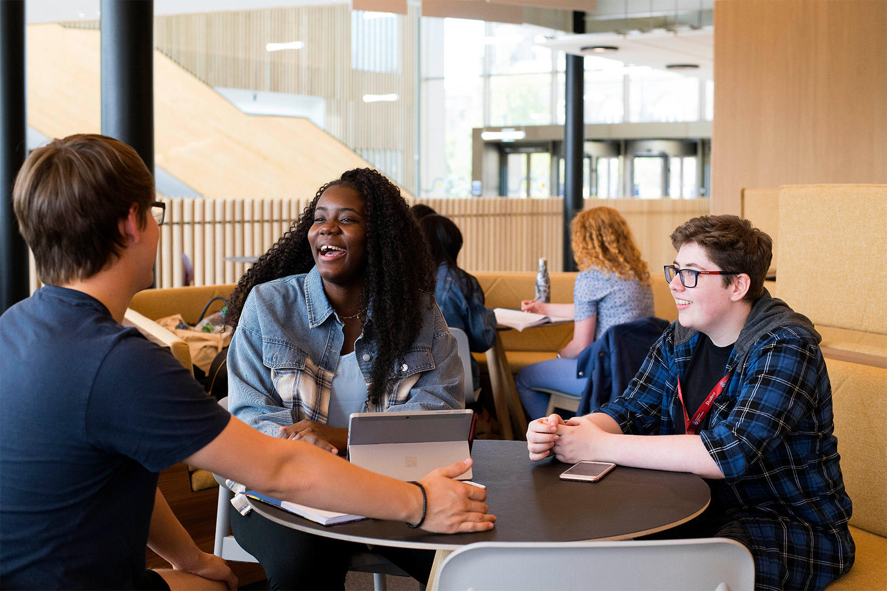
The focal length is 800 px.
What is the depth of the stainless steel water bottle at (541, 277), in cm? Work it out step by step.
Edges: (544, 257), (542, 302)
Physical size ≈ 29.8 cm
Size in pixels = √((544 - 542)² + (302 - 257)²) = 45 px
Depth = focal length × physical size / size in pixels = 800 × 29.8 / 45 = 529.8 cm
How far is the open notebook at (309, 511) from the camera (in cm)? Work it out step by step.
Edges: (244, 493), (359, 520)
Physical size ≈ 22.7 cm
Size in pixels = √((359 - 244)² + (520 - 493)²) = 118 px
Depth = focal length × physical size / size in pixels = 800 × 22.7 / 118 = 153.9 cm
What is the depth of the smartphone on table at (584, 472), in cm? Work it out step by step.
Edges: (559, 477), (616, 464)
Physical size ≈ 13.3 cm
Size in pixels = √((616 - 559)² + (477 - 464)²) = 58 px
Depth = focal length × physical size / size in pixels = 800 × 13.3 / 58 = 183.4 cm
